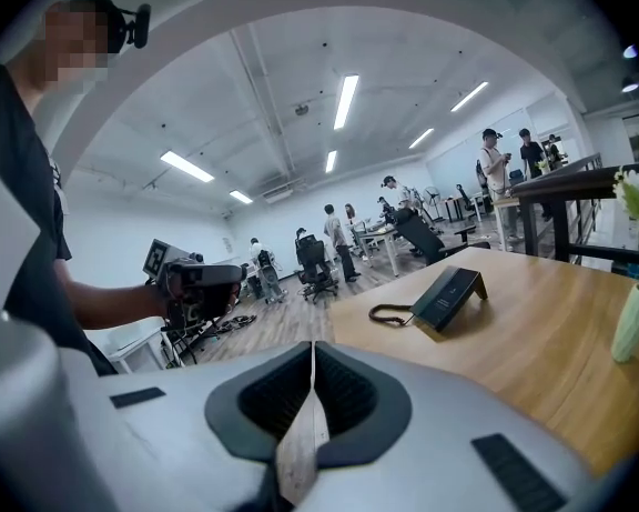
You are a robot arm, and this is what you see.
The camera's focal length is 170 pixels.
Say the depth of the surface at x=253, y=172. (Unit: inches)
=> I'd say 161.2 in.
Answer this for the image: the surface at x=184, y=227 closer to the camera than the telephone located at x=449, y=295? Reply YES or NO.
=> NO
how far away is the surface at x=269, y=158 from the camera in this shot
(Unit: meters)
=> 3.768 m, roughly.
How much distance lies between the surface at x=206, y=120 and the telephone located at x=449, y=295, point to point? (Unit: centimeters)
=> Straight line: 330.2 cm.
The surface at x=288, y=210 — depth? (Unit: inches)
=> Around 206.1 in.
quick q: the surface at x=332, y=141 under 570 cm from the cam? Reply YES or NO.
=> YES
